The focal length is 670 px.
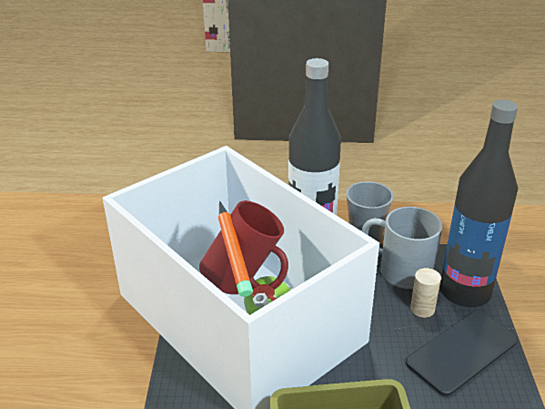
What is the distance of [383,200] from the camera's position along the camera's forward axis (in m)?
1.063

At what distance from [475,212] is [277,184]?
0.858 ft

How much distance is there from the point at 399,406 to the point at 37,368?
0.458 m

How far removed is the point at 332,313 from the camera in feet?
2.621

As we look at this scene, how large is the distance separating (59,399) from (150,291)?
16.7 centimetres

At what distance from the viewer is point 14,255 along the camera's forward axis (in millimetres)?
1054

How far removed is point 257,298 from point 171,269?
0.117 meters

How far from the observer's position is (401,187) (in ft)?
9.421

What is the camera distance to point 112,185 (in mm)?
2898

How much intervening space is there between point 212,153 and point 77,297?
0.925 feet

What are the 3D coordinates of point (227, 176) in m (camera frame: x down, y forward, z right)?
(-0.042, 1.001, -0.067)

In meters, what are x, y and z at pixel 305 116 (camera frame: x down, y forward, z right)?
(-0.123, 0.937, 0.046)

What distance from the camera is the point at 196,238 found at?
3.344 ft

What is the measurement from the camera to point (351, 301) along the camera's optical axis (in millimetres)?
817

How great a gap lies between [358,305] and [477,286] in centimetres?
20.1

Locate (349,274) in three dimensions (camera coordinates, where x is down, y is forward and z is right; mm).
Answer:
(82, 785, 91)

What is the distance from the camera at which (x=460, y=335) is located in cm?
89.2

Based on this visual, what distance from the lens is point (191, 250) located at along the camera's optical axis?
1023 mm
